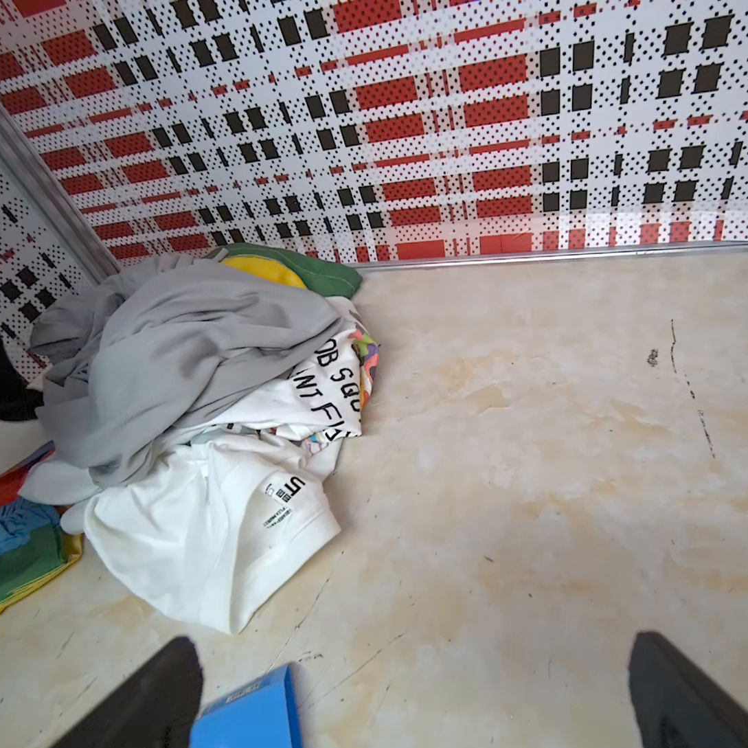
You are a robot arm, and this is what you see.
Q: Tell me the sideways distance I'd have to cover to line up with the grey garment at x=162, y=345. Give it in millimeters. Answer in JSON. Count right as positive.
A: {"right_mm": -189}
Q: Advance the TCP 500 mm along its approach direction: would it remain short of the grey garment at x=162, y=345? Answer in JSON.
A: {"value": false}
